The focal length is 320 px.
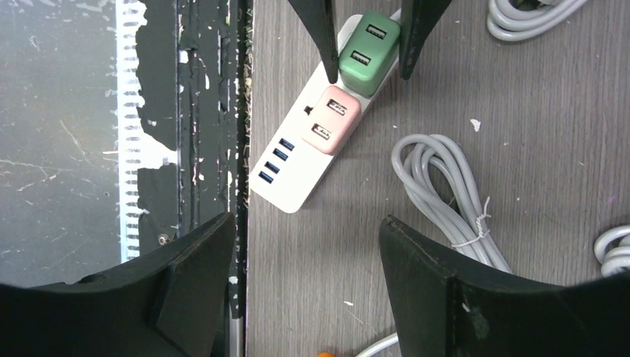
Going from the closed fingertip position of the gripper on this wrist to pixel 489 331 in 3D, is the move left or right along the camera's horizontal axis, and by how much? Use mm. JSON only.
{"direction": "right", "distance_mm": 35}

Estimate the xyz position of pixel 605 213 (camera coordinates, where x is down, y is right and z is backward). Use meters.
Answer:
(0.023, 0.224, -0.241)

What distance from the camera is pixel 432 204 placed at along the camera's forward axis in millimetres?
236

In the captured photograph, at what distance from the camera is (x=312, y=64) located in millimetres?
277

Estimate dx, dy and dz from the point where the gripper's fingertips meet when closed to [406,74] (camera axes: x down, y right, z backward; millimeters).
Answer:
(-85, 63, -51)

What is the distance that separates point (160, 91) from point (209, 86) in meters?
0.05

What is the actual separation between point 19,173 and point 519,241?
489mm

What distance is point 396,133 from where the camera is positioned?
0.876 feet

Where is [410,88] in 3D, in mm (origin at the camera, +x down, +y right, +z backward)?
(-77, 81, -263)

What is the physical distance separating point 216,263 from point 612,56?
0.31 metres

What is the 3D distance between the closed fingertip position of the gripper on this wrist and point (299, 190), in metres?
0.11

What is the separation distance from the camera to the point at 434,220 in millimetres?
248

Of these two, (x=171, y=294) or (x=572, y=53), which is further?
(x=572, y=53)

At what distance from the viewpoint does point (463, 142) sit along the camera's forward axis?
0.845ft

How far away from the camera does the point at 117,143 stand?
0.32m

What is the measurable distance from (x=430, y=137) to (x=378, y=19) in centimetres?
9.3

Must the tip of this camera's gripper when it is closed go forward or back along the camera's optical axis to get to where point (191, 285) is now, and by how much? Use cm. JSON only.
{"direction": "back", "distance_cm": 5.1}

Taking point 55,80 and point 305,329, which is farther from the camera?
point 55,80

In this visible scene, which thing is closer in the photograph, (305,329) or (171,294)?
(171,294)

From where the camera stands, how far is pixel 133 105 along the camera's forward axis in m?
0.31

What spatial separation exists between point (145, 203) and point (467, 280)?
0.31m

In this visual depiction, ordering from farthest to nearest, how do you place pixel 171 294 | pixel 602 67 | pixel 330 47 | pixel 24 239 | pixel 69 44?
pixel 24 239, pixel 69 44, pixel 602 67, pixel 330 47, pixel 171 294

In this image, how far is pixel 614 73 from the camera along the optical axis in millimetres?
234

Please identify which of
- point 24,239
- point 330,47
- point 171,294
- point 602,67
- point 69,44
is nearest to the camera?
point 171,294

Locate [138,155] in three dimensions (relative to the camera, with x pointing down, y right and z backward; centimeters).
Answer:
(-2.7, -16.8, -31.2)

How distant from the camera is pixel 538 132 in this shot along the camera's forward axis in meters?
0.25

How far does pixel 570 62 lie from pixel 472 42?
0.07m
